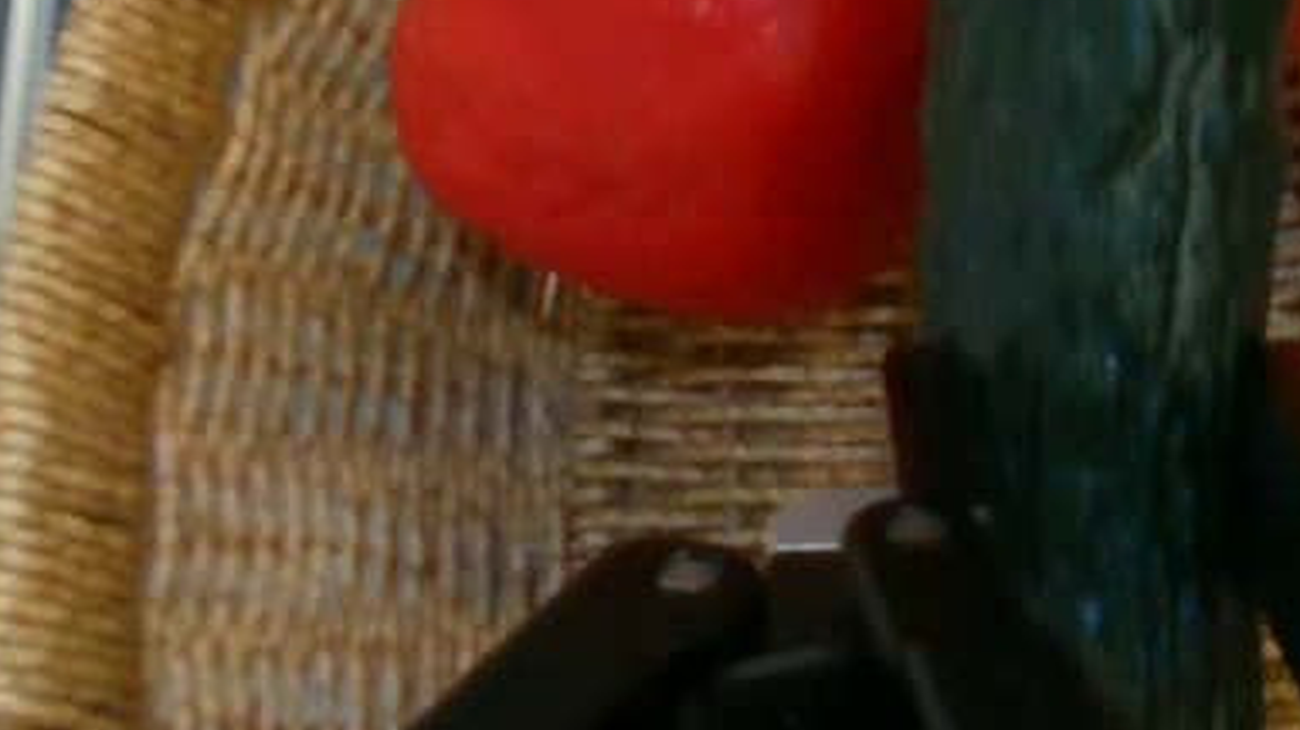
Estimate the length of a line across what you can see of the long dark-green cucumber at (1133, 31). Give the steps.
Real size: about 2.9 cm
Opposite edges: (934, 23), (1280, 38)
Size in pixels = sqrt((1280 - 934)^2 + (38 - 23)^2) = 346 px
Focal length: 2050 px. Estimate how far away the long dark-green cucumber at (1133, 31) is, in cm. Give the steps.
Depth = focal length * real size / size in pixels = 2050 * 2.9 / 346 = 17.2 cm
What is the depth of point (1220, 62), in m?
0.164
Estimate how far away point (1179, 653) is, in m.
0.167
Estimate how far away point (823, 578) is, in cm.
14.1
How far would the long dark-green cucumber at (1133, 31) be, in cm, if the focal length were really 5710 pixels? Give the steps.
Depth = focal length * real size / size in pixels = 5710 * 2.9 / 346 = 47.9 cm
